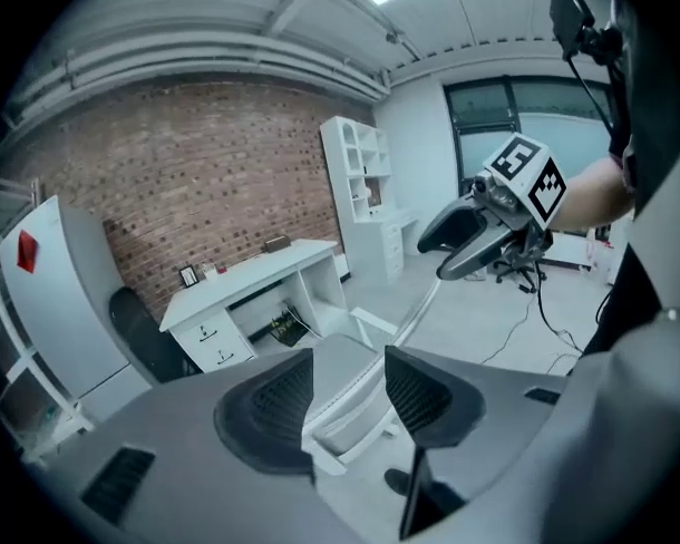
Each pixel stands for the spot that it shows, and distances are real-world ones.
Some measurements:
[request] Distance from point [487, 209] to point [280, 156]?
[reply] 68.0 inches
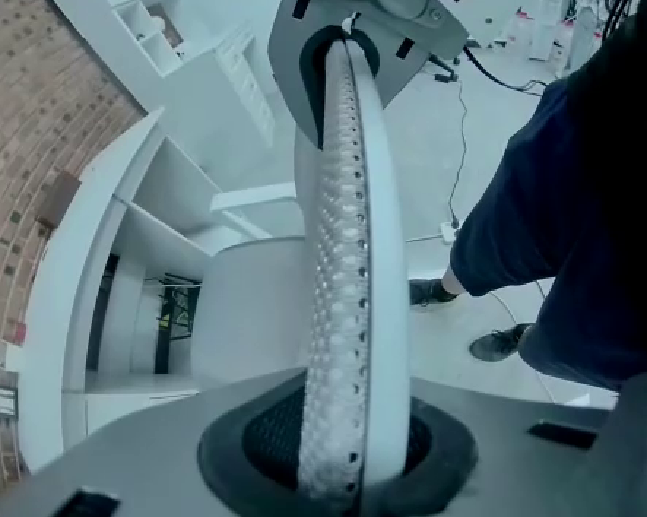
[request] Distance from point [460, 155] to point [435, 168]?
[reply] 7.3 inches
